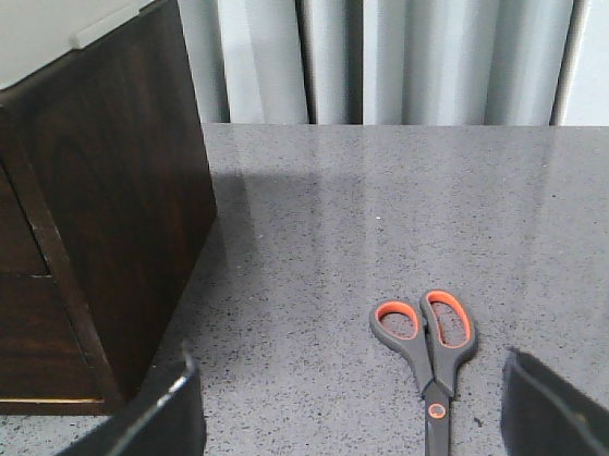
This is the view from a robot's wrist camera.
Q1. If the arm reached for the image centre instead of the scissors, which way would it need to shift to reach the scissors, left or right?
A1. right

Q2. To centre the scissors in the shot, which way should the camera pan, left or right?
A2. right

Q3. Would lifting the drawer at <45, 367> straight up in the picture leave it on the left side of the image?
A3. yes

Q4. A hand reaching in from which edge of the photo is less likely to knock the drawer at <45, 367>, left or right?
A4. right

